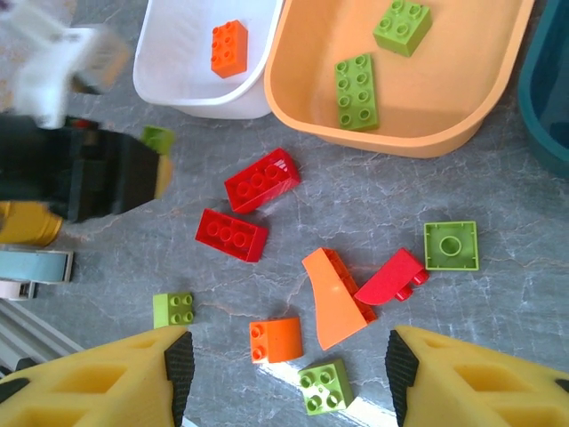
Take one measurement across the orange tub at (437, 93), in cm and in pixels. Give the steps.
Physical size ≈ 15.9 cm
Opposite edges: (265, 78), (508, 78)
Apparent size = 508 − 265 = 243 px
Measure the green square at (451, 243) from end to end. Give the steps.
Physical size ≈ 3.1 cm
Opposite edges: (451, 222), (451, 269)
Apparent size = 269 − 222 = 47 px
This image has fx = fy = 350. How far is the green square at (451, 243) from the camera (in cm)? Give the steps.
Distance from the camera = focal length × physical size / apparent size = 350 × 3.1 / 47 = 23.1 cm
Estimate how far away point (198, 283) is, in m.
0.346
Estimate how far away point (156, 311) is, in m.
0.323
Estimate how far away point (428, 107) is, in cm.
26.7
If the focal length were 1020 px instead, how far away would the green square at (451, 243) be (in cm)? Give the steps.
Distance from the camera = focal length × physical size / apparent size = 1020 × 3.1 / 47 = 67.3 cm
